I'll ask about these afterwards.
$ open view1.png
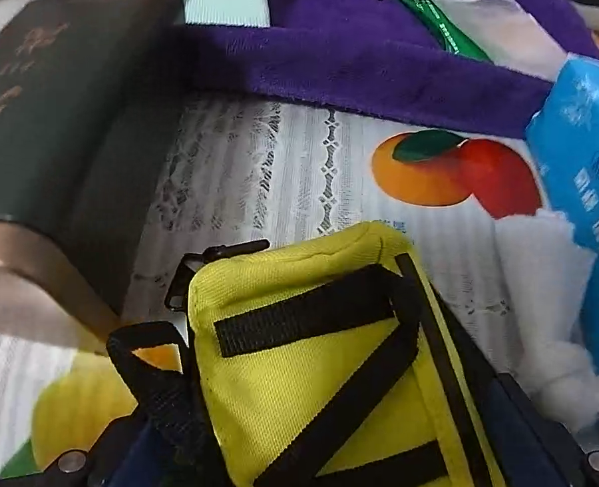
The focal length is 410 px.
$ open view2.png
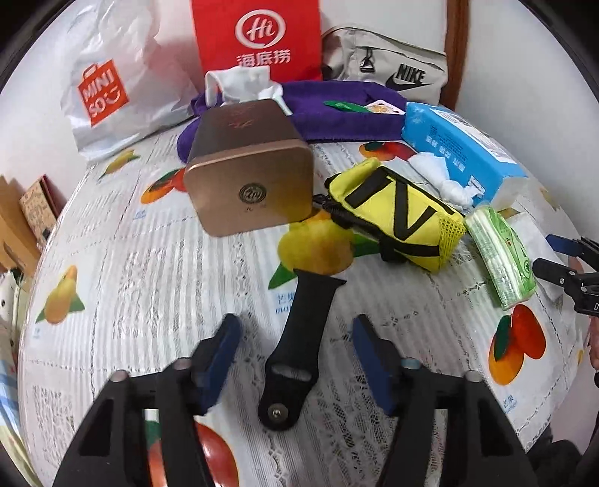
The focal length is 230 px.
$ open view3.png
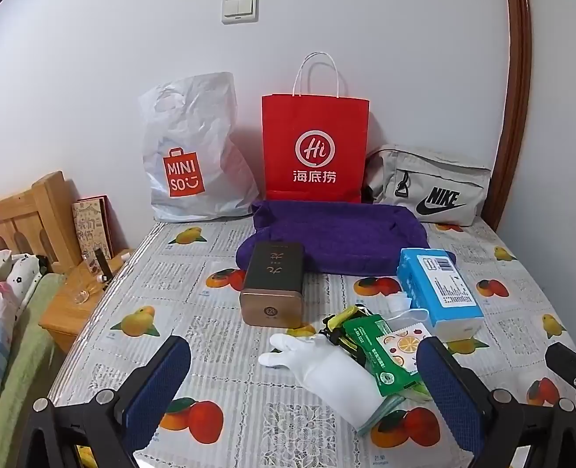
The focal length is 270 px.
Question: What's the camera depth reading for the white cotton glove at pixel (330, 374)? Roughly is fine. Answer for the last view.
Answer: 247mm

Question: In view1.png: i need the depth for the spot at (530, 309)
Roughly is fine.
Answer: 126mm

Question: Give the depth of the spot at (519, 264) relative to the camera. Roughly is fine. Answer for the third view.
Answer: 471mm

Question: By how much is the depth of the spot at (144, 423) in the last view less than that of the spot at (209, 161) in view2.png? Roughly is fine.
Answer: 55mm

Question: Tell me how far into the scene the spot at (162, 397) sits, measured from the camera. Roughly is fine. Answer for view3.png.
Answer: 76mm

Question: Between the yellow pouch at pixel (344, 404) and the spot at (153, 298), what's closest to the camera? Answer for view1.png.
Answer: the yellow pouch at pixel (344, 404)

